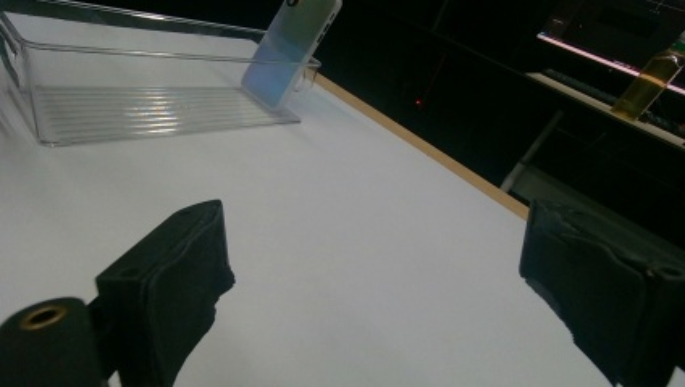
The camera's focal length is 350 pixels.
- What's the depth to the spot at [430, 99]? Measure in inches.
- The camera is 75.6 in from the spot at [430, 99].
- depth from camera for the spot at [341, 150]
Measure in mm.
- Around 398 mm.
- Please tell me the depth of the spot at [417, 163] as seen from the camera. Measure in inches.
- The depth is 17.4 in.
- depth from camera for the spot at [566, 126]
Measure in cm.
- I'd say 148.9 cm.
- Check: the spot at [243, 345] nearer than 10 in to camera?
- Yep
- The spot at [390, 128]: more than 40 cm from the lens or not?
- Yep
